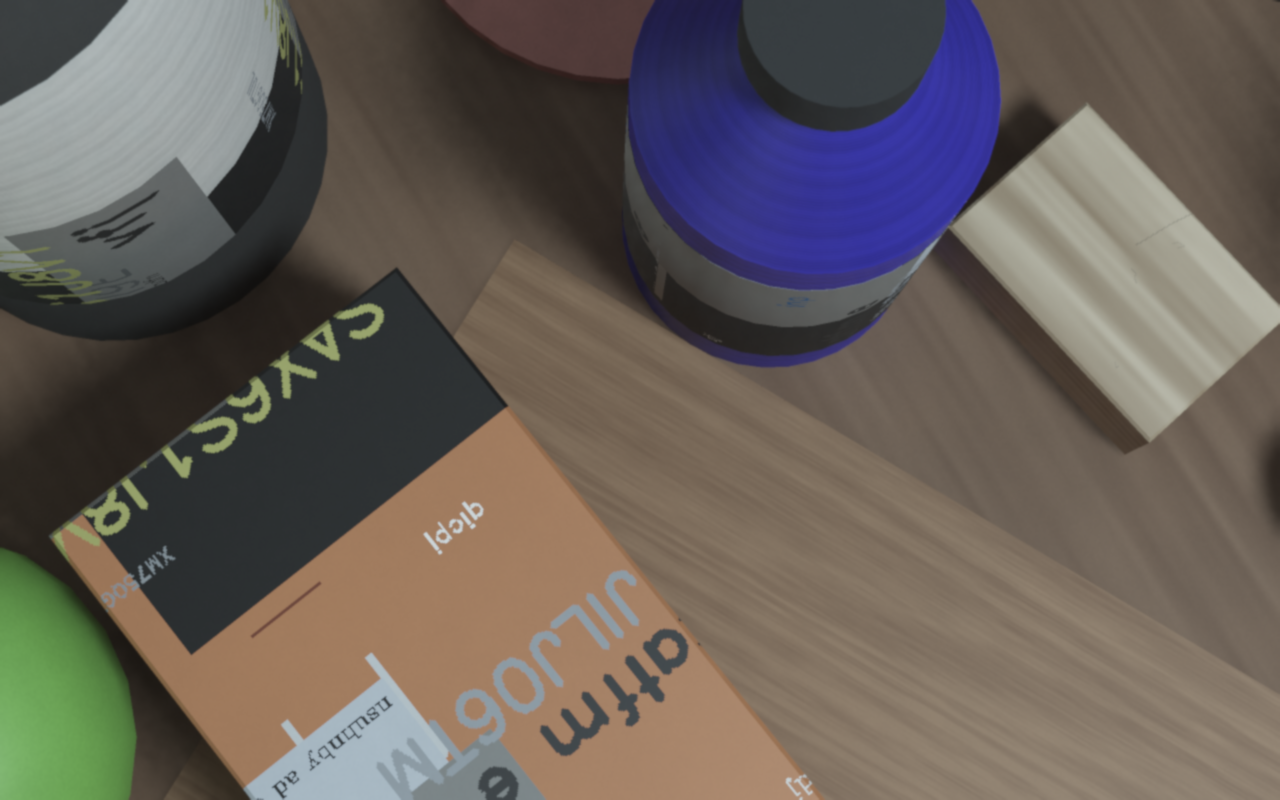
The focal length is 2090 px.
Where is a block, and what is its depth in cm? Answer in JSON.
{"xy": [1108, 280], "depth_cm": 42.0}
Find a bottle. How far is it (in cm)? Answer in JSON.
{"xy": [798, 163], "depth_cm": 32.6}
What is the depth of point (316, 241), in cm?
43.9
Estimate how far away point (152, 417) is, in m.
0.433
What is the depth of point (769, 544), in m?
0.432
